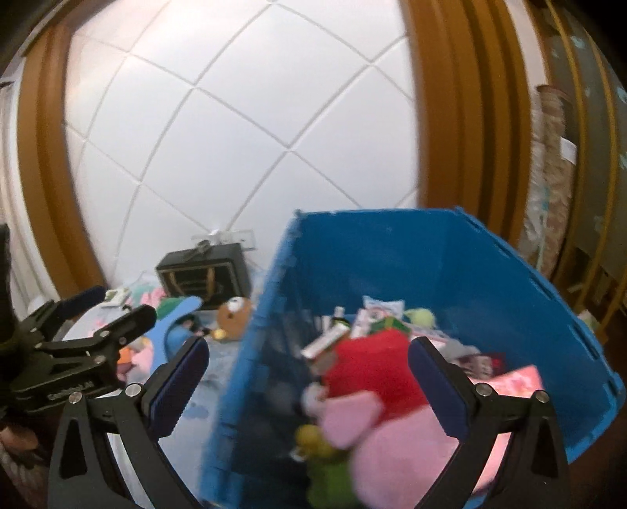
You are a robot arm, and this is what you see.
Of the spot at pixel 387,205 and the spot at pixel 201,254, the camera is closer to the spot at pixel 201,254.
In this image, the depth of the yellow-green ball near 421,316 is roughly 21.9in.
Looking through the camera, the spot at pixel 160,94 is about 22.1in away.
